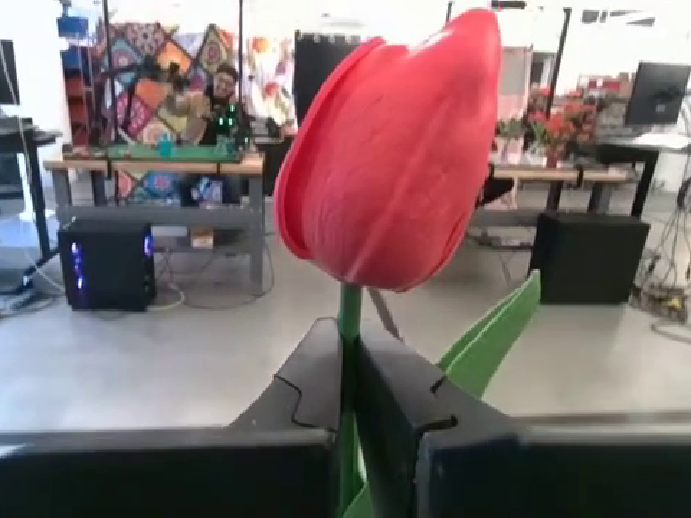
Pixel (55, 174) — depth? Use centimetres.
269 cm
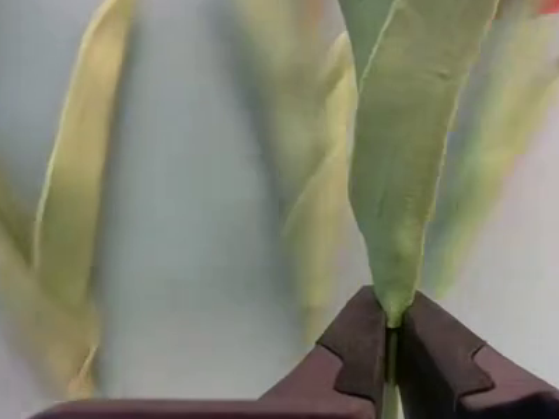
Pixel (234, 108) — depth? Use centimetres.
13 cm
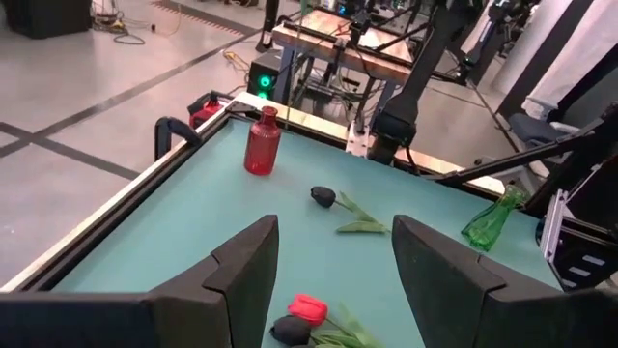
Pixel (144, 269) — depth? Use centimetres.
39 cm
